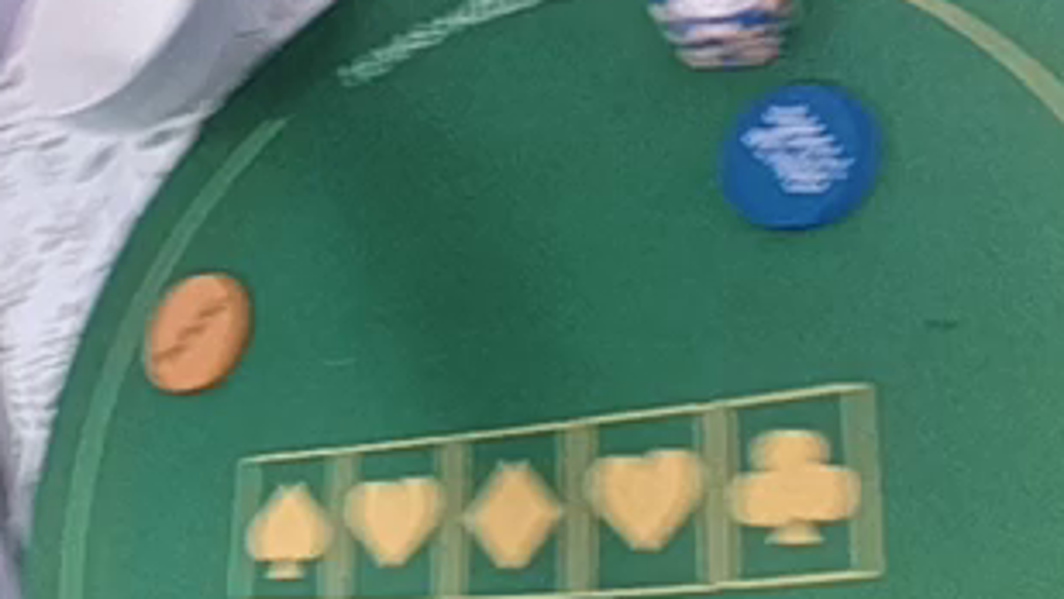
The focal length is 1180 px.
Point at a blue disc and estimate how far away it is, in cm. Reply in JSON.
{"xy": [804, 149], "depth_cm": 35.5}
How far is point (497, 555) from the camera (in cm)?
36.0
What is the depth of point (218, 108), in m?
0.51
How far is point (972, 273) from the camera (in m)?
0.32
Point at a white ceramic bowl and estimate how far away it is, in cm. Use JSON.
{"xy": [115, 25], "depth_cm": 51.6}
